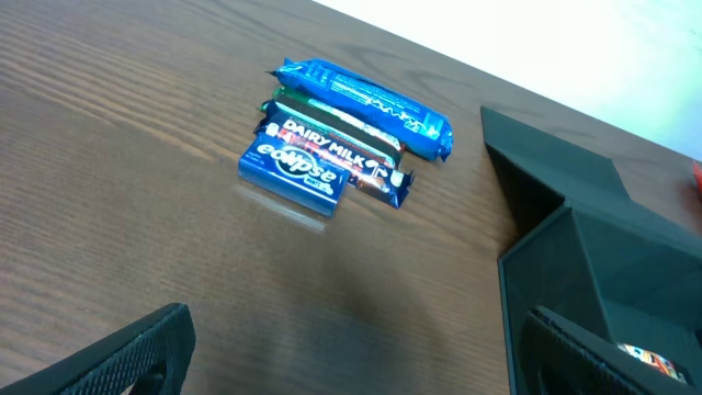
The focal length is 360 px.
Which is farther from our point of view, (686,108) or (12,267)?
(686,108)

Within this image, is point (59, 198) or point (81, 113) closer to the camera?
point (59, 198)

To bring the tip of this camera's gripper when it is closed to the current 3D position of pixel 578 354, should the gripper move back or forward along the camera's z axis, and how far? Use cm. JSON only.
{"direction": "back", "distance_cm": 2.5}

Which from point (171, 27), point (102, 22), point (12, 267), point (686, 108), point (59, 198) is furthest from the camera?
point (686, 108)

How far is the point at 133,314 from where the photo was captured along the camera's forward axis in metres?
0.193

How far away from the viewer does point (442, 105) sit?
17.22 inches

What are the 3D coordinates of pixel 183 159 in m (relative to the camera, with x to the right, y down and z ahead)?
(-0.127, -0.028, 0.266)

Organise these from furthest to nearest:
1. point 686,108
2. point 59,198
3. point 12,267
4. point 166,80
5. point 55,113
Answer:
point 686,108, point 166,80, point 55,113, point 59,198, point 12,267

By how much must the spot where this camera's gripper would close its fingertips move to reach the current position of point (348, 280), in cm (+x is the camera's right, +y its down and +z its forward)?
(-0.3, 2.4, 15.2)

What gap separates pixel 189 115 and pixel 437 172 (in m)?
0.231

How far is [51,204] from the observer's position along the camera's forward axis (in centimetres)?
21.5

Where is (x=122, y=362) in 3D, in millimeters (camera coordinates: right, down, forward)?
(-45, 32, 69)

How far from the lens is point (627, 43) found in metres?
0.501

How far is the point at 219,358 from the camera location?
0.193 metres

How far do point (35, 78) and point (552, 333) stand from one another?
0.366m

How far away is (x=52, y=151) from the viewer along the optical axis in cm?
23.7

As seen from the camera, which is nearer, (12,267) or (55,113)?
(12,267)

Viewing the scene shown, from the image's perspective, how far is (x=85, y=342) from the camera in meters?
0.178

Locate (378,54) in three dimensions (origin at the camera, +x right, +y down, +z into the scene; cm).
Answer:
(3.4, -18.9, 47.1)

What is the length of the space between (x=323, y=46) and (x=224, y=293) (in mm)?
331

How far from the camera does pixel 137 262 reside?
0.689ft

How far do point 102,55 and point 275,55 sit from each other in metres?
0.161

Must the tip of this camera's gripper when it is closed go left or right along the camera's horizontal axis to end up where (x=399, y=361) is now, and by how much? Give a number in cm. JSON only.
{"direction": "right", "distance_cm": 3.0}

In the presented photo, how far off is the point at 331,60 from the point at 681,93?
534 millimetres

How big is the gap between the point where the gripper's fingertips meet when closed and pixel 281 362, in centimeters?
12.8

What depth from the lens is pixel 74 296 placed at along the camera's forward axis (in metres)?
0.189
